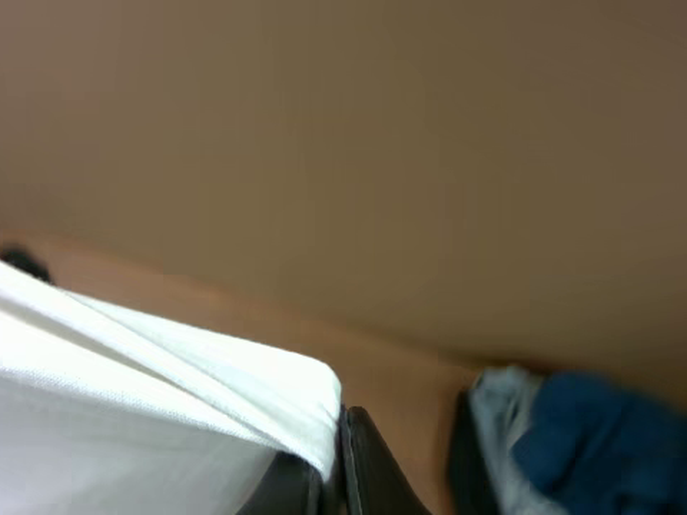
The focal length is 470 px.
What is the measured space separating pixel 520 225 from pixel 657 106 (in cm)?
17.2

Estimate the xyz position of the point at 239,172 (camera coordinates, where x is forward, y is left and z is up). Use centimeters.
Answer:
(59.5, 13.3, 10.9)

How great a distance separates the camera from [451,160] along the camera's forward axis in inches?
19.33

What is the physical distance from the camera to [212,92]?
20.60 inches

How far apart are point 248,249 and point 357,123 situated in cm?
28.8

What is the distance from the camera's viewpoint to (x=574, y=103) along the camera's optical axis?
41.4 cm

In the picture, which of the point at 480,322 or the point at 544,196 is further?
the point at 480,322

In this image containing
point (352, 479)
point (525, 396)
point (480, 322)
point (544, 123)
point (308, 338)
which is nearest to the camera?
point (352, 479)

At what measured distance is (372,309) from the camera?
0.705 metres

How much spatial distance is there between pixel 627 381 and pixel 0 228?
3.550 ft

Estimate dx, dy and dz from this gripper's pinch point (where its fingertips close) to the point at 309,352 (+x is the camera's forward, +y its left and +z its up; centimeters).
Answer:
(61.4, 5.1, -11.1)

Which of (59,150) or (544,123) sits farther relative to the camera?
(59,150)

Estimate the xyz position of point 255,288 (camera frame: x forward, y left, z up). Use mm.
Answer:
(758, 143, -50)

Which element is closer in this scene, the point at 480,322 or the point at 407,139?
the point at 407,139

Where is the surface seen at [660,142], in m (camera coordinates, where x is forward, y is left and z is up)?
(0.413, -0.284, 0.103)

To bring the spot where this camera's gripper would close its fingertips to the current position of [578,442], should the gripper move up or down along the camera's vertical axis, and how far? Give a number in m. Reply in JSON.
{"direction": "down", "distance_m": 0.173}

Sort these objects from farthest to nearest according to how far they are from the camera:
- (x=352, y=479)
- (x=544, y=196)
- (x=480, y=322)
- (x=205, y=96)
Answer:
(x=480, y=322) > (x=205, y=96) > (x=544, y=196) > (x=352, y=479)

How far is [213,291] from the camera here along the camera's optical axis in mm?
783

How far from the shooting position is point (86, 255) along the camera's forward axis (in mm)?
823

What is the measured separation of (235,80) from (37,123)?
0.345 meters

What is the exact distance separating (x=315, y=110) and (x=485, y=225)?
0.231 meters

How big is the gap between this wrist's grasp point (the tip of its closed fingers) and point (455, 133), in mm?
422

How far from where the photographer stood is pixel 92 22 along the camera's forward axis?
1.671 ft

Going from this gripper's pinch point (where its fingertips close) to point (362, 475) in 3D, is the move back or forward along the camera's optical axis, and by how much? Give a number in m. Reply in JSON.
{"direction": "back", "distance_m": 0.031}

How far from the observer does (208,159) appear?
0.596m

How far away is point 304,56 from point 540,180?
271 millimetres

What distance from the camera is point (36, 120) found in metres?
0.645
